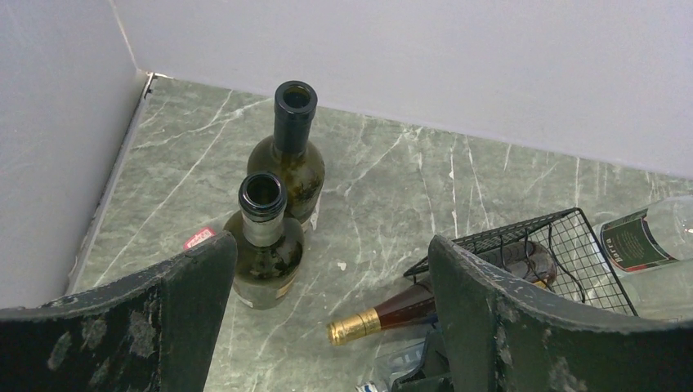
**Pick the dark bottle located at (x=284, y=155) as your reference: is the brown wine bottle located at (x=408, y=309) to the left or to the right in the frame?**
Right

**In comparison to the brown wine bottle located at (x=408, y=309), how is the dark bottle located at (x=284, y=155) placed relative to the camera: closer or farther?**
Closer

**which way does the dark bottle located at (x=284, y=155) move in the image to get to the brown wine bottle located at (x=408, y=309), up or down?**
Down

